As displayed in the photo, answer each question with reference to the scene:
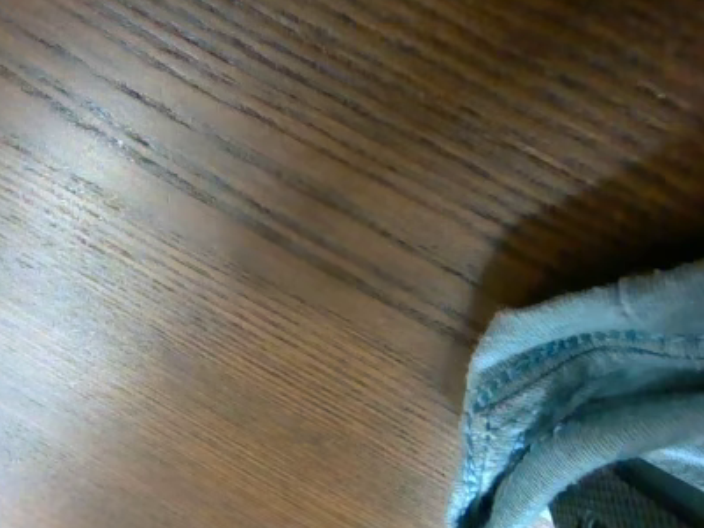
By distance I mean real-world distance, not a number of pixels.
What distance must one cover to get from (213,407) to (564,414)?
0.240 feet

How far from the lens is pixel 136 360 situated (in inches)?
4.94

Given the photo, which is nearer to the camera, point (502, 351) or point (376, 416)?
point (502, 351)

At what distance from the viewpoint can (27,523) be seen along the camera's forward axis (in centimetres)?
20.7

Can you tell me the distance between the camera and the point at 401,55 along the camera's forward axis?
0.073m

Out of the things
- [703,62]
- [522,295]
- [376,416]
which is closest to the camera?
[703,62]

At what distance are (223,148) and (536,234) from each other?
1.87 inches

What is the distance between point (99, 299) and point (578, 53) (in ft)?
0.324

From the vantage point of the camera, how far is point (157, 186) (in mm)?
96

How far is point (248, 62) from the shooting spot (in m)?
0.078

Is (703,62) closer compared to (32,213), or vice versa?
(703,62)

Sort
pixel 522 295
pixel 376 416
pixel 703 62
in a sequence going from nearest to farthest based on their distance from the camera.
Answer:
pixel 703 62 < pixel 522 295 < pixel 376 416

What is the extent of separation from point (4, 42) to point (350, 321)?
0.247 ft

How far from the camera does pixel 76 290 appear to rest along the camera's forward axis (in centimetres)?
11.8

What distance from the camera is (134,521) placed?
175 millimetres

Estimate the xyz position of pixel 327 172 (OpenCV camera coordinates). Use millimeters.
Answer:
(-4, -14, 85)

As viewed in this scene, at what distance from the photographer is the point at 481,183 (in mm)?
80

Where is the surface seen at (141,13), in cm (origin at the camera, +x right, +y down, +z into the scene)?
(-3.0, -3.6, 7.8)

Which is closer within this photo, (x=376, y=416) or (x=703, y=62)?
(x=703, y=62)

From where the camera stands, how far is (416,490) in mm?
122

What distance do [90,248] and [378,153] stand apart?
6.4 cm

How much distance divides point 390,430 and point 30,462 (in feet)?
0.433

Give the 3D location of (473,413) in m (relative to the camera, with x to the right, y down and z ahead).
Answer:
(0.019, 0.024, 0.097)
